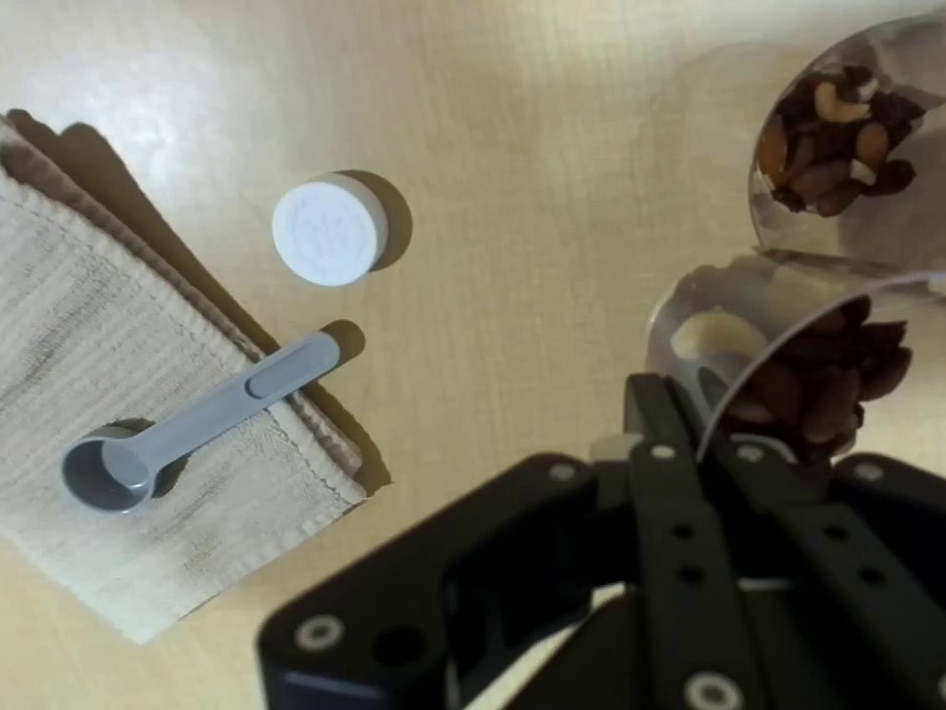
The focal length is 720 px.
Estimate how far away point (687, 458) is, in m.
0.13
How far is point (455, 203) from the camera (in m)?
0.30
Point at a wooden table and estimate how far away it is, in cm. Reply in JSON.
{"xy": [495, 248], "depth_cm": 31.0}
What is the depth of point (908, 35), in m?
0.27
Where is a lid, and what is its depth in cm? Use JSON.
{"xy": [325, 234], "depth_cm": 29.3}
